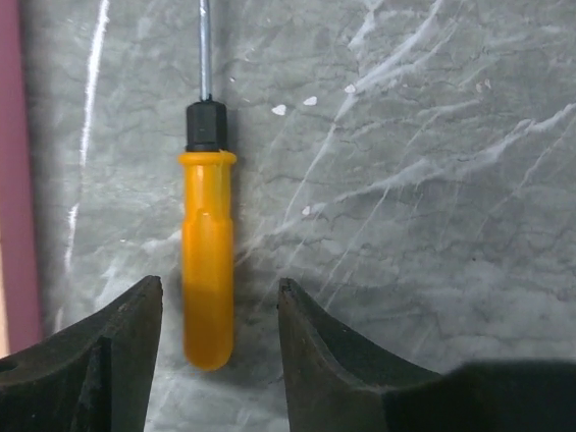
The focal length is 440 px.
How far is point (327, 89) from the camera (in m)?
0.15
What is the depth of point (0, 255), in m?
0.15
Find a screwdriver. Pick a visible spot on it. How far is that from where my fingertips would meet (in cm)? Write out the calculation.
Where the fingertips would meet: pixel (218, 288), depth ≈ 14.9 cm
Screwdriver: pixel (207, 160), depth ≈ 13.8 cm
Forward = object depth − fingertip depth = 13.8 − 14.9 = -1.1 cm
Right of the fingertips ≈ -0.3 cm
Down from the fingertips ≈ -4.1 cm
Distance = √(forward² + right² + down²) = √((-1.1)² + (-0.3)² + (-4.1)²) = 4.3 cm
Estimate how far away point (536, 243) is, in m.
0.14
